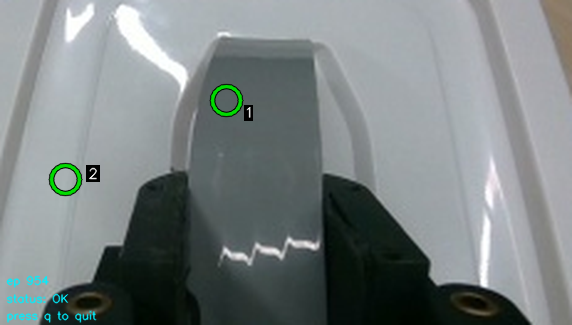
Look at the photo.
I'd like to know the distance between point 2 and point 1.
Roughly 0.089 m

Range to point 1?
Roughly 0.120 m

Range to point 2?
Roughly 0.180 m

